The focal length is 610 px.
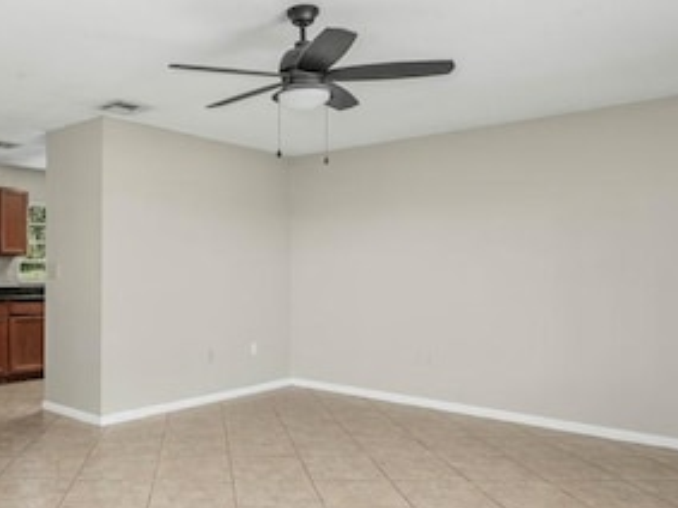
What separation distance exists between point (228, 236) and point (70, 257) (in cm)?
162

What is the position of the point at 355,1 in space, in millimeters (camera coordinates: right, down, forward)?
(45, -1189, 2950)

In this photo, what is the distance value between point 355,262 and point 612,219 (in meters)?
2.27

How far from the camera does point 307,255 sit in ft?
22.0

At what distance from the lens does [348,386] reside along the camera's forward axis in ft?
21.1

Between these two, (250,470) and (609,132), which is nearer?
(250,470)

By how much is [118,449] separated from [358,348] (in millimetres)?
2892

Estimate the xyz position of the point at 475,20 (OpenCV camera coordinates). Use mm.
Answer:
(650, -1195, 3334)

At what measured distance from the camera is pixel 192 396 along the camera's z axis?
5.49 meters

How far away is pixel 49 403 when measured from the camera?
5031 millimetres

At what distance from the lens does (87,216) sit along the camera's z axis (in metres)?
4.78

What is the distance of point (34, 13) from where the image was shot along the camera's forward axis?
110 inches

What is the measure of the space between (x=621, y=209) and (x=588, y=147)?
0.56 m

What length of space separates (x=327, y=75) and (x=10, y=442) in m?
3.44

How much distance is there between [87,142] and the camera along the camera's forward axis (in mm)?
4816

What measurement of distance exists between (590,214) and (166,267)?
3.51 metres

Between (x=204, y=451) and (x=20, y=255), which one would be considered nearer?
(x=204, y=451)

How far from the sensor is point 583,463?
448 centimetres

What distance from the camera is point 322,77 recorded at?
306 centimetres

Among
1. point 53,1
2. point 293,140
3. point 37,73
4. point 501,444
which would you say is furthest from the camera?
point 293,140

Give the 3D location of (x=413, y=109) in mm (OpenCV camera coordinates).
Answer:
(522, -1143, 5033)

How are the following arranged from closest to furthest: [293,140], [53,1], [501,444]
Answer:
1. [53,1]
2. [501,444]
3. [293,140]

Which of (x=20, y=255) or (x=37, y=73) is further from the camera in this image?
(x=20, y=255)
